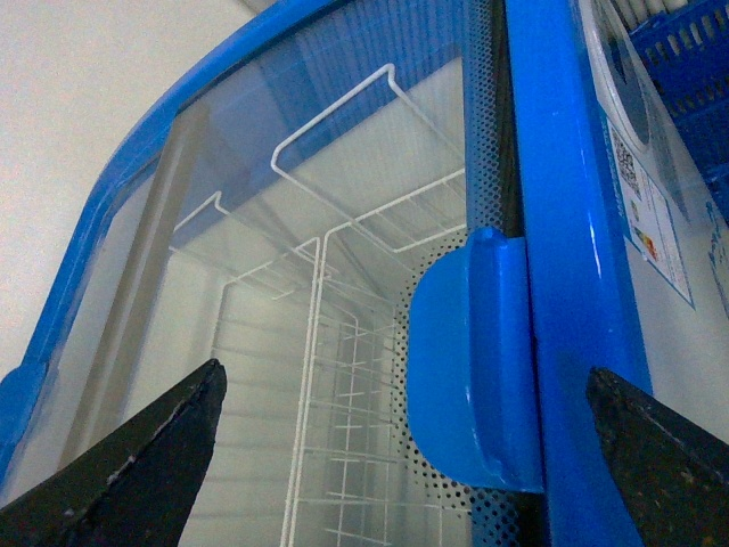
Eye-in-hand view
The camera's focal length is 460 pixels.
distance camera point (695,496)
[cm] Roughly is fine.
About 7 centimeters from the camera.
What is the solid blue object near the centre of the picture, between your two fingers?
It is a blue plastic handle.
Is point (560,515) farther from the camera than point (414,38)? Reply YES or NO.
NO
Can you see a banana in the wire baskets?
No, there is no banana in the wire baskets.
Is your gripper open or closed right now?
Your gripper is open.
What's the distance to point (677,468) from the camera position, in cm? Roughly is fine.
Approximately 7 centimeters.
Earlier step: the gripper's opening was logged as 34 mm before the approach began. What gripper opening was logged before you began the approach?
34 mm
